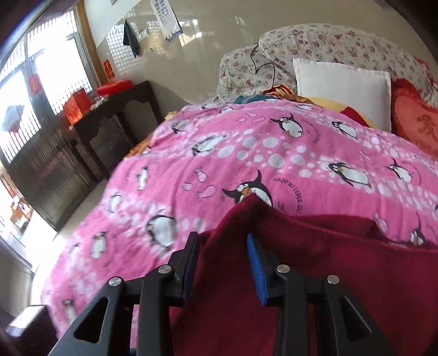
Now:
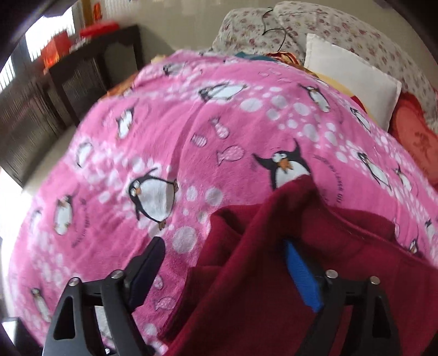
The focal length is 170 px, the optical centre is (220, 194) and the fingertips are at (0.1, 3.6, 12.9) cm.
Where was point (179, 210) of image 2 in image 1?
[179, 237]
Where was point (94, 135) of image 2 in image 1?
[122, 188]
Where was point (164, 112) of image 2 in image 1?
[167, 168]
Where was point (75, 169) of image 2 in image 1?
[107, 214]
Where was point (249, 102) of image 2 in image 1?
[224, 149]
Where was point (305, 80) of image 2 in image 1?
[279, 112]
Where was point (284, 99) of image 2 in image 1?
[253, 138]
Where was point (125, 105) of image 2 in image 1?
[142, 163]
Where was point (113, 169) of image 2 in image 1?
[136, 212]
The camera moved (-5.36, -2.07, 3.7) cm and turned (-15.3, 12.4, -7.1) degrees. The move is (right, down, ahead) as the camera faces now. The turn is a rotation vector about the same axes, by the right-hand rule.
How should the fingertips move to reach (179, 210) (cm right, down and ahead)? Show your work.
Match in image 1: (179, 237)
Lens distortion: small
Corrected for the turn = (179, 237) rotated by (15.3, -12.4, 7.1) degrees = (136, 184)
Disparity in x = 136 - 179 = -43 px
Pixels from centre = 136 - 220 = -84 px
Depth = (focal length * move right - pixels from centre * move ahead) / disparity = (170 * (-5.36) - (-84) * 3.7) / (-43) = (-911.2 - (-310.8)) / (-43) = -600.4 / (-43) = 14.0 cm
Right of the camera = (x - centre x) * depth / focal length = (179 - 220) * 14.0 / 170 = -3.4 cm
Down from the camera = (y - centre y) * depth / focal length = (210 - 194) * 14.0 / 170 = 1.3 cm
Offset = (right, down, depth) - fingertips = (-3.4, 1.3, 14.0) - (0.1, 3.6, 12.9) = (-3.5, -2.3, 1.1) cm
Between the fingers? no
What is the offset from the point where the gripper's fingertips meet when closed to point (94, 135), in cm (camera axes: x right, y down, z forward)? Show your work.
Match in image 1: (122, 188)
Lens distortion: too large to triangulate
Depth: about 20.2 cm
Right of the camera: about -19.9 cm
Down from the camera: about -9.4 cm
Offset = (right, down, depth) - fingertips = (-19.9, -9.4, 20.2) - (0.1, 3.6, 12.9) = (-20.0, -13.0, 7.3) cm
Between the fingers? no
